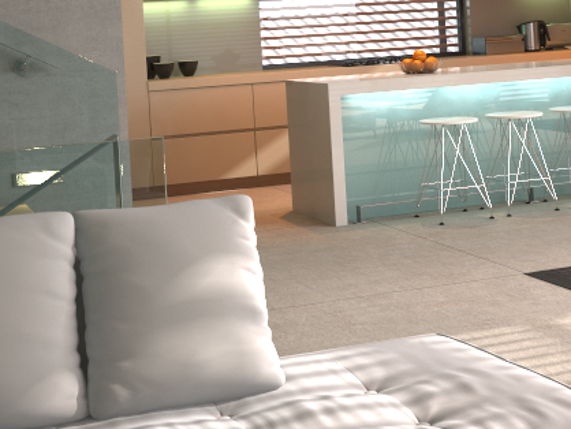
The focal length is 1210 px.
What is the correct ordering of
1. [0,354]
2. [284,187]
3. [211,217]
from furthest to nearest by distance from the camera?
1. [284,187]
2. [211,217]
3. [0,354]

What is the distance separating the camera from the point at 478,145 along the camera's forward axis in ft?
26.7

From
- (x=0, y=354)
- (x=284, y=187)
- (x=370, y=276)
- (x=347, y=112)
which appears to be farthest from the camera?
(x=284, y=187)

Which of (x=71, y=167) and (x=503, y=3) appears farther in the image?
(x=503, y=3)

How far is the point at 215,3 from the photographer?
32.7 ft

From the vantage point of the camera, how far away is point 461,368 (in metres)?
3.18

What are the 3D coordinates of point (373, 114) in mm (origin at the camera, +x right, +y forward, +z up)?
(574, 7858, 650)

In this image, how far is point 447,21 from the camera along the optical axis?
1086 cm

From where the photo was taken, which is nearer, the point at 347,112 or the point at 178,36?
the point at 347,112

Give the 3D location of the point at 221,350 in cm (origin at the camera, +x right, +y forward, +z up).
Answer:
(-15, 303, -32)

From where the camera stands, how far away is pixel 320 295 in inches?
230

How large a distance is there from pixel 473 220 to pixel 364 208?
73cm

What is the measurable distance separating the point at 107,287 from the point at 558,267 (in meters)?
3.63

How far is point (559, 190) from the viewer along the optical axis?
8.40 m

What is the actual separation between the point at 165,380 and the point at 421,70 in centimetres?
535

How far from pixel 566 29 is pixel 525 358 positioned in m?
6.85

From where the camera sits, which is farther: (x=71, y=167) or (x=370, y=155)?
(x=370, y=155)

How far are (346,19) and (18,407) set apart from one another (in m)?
8.01

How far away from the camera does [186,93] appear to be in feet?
30.7

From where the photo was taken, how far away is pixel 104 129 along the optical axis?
5.77 metres

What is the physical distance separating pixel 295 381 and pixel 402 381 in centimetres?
27

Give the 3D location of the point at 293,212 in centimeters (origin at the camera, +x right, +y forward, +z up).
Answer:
(5, 834, 2)

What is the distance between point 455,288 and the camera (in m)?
5.83
